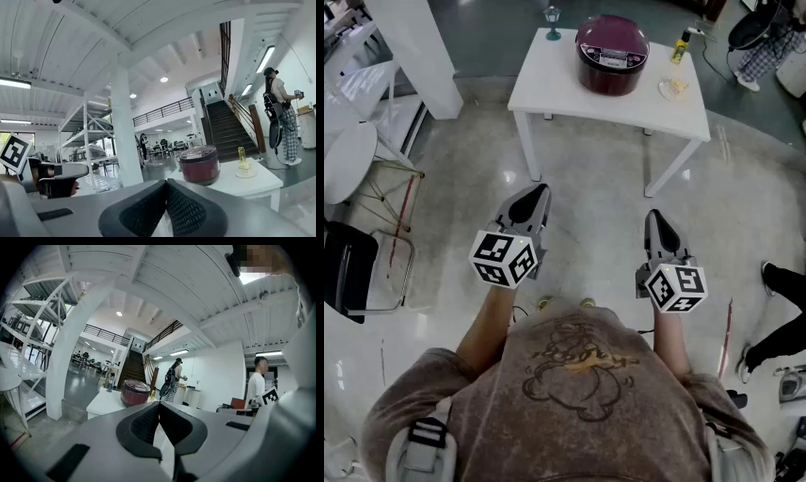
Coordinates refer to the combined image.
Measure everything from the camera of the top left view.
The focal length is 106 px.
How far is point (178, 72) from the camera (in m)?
7.660
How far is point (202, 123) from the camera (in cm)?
291.5
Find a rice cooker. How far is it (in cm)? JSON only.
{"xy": [199, 164], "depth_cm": 58.4}
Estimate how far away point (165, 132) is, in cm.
919.3
